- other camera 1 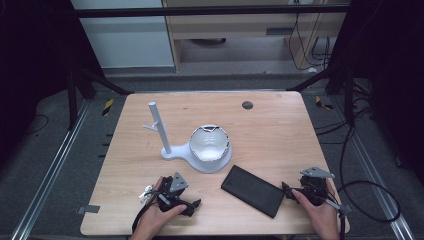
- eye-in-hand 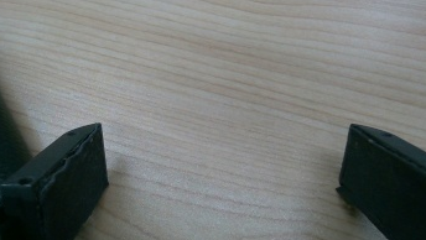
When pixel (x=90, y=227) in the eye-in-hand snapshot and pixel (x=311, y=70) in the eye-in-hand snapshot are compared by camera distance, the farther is pixel (x=311, y=70) in the eye-in-hand snapshot.
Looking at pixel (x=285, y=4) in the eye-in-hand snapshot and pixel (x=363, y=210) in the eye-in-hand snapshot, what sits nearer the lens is pixel (x=363, y=210) in the eye-in-hand snapshot.
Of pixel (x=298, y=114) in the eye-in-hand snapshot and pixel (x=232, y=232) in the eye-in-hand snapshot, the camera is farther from pixel (x=298, y=114) in the eye-in-hand snapshot.
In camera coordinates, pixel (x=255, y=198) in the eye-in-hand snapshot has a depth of 9.5 centimeters.
